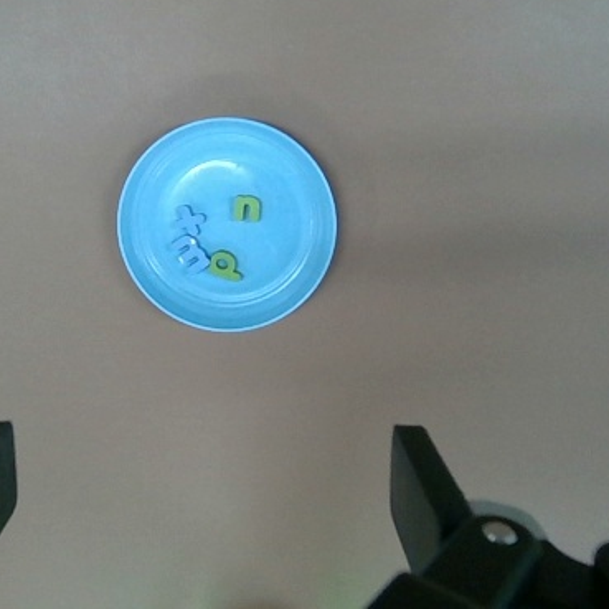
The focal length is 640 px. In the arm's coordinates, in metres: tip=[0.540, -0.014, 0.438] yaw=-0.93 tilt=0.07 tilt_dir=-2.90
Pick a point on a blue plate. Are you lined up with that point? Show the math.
Blue plate: at (228, 212)
Going straight down, the gripper lands at: (245, 213)
Offset right in the image ≈ -0.015 m
Offset up in the image ≈ 0.001 m
Image right, in the arm's axes = (cos(yaw), sin(yaw)) = (cos(-0.93), sin(-0.93)) = (0.598, -0.802)
Image up, in the arm's axes = (-sin(yaw), cos(yaw)) = (0.802, 0.598)
Move = offset right * image right + offset up * image up = -0.015 * (0.598, -0.802) + 0.001 * (0.802, 0.598) = (-0.008, 0.013) m
Goal = tip + move = (0.540, -0.014) + (-0.008, 0.013) = (0.532, -0.001) m
Distance to move = sqrt((-0.008)^2 + 0.013^2) = 0.015 m
Lined up (within 0.02 m)? 0.015 < 0.02, so yes
